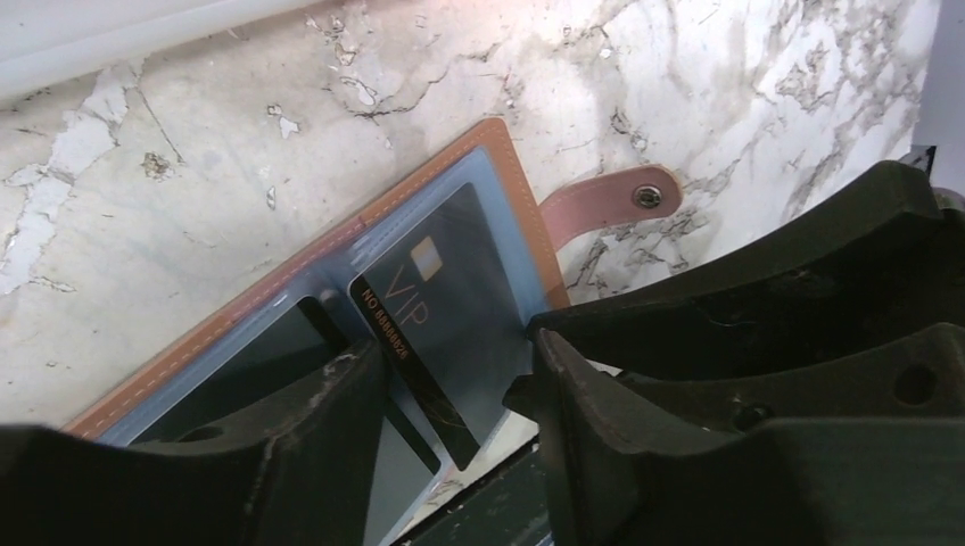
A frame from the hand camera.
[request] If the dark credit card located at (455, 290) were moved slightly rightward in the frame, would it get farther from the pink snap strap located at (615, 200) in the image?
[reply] No.
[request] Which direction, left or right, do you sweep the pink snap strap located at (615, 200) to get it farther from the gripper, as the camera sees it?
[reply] Right.
